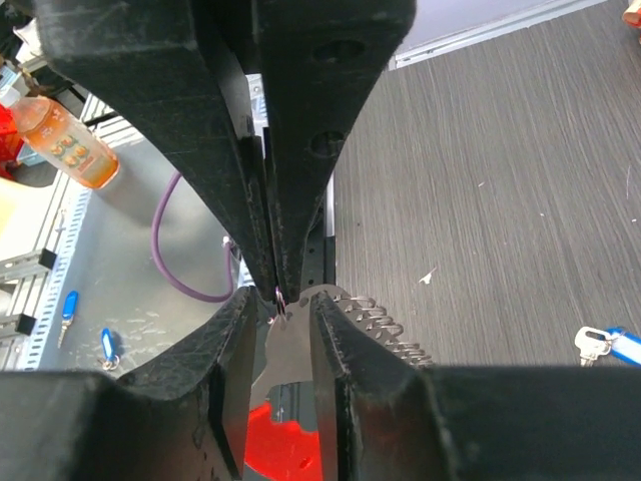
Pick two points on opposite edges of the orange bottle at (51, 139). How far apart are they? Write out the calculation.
True size ~ 7.8 cm
Opposite edges: (39, 154), (72, 115)
Apparent size = sqrt((72 - 39)**2 + (154 - 115)**2) = 51 px
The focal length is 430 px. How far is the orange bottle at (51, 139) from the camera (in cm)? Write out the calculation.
Distance from the camera = focal length * true size / apparent size = 430 * 7.8 / 51 = 65.8 cm
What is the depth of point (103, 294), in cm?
64.4
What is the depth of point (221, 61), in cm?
7.4
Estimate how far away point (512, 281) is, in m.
0.410
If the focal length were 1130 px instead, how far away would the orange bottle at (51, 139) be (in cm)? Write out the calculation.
Distance from the camera = focal length * true size / apparent size = 1130 * 7.8 / 51 = 172.8 cm
